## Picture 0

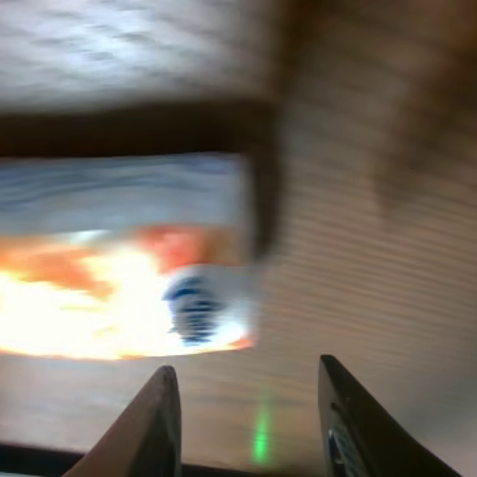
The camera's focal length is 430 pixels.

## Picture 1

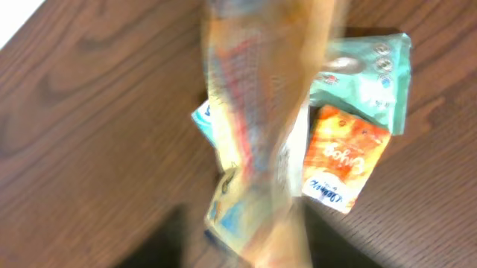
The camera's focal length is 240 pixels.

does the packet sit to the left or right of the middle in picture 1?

right

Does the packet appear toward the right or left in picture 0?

left

